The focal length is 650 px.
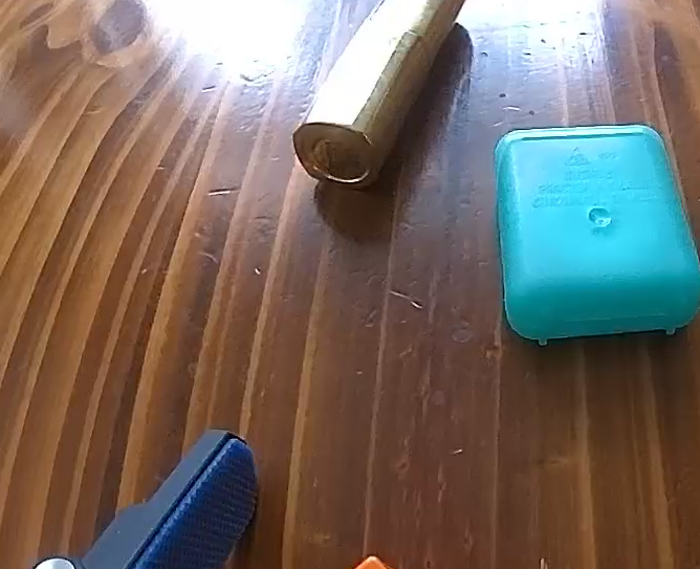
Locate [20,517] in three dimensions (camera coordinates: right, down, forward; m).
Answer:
(-0.080, 0.053, 0.130)

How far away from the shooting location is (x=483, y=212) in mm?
148

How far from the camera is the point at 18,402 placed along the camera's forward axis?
14.8 cm

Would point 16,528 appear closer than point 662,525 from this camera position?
No

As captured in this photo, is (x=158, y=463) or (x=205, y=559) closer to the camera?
(x=205, y=559)

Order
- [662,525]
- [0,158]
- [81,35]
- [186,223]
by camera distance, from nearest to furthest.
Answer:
[662,525] < [186,223] < [0,158] < [81,35]

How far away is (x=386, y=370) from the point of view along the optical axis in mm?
131

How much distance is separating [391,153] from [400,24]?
36 mm

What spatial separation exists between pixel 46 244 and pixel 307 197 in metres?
0.083

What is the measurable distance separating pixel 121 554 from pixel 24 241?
0.128 metres

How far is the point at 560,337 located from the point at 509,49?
10.3 cm

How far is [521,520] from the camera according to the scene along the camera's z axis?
10.8 cm

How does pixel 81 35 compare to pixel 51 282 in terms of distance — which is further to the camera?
pixel 81 35

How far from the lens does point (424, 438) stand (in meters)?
0.121

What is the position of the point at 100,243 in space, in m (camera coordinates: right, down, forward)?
(-0.071, -0.010, 0.171)

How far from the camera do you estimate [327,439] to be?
4.95 inches

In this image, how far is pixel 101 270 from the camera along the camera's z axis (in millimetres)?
165

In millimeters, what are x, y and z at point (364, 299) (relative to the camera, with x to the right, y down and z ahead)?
(3, 3, 142)

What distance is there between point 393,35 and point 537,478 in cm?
11.5

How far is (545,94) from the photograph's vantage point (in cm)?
16.7

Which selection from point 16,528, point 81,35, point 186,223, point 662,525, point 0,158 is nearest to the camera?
point 662,525

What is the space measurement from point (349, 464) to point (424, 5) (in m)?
0.123

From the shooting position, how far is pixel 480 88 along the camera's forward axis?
17.3cm
